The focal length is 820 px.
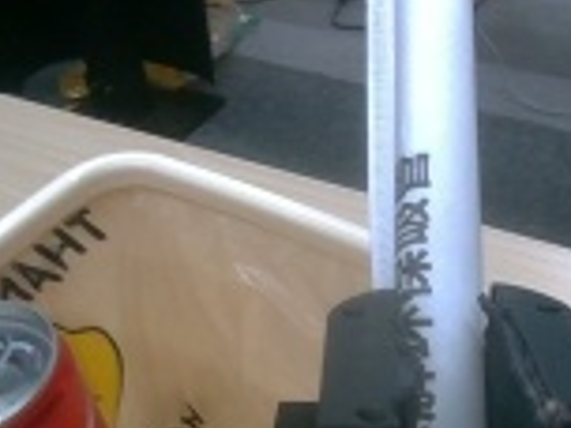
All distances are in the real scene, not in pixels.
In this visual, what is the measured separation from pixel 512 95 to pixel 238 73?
63.5 cm

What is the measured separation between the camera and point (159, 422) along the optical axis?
0.35m

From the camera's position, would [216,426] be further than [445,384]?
Yes

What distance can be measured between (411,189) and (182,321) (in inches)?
8.93

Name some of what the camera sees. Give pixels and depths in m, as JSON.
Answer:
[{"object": "straw", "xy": [426, 223], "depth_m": 0.102}]

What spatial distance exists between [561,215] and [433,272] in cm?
144.7

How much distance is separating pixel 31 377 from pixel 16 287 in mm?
72

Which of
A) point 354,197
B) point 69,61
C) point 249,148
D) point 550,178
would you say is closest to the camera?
point 354,197

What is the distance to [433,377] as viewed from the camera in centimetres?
9.1

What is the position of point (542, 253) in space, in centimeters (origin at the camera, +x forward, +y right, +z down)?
(44.8, 14.5, 2.2)

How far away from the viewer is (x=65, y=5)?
5.578 feet

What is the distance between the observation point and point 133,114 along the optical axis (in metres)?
1.79

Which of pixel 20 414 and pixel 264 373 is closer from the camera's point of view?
pixel 20 414

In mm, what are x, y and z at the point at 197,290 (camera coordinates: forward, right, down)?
(310, -32, 29)

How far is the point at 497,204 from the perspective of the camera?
1.50 metres

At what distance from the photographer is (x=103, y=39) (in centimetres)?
169.3

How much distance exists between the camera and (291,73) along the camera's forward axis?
194.5cm

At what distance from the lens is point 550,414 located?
7.1 cm
